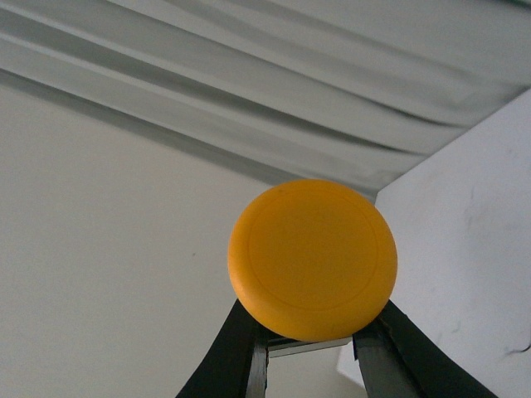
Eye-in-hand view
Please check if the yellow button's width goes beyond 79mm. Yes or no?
no
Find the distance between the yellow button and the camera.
70mm
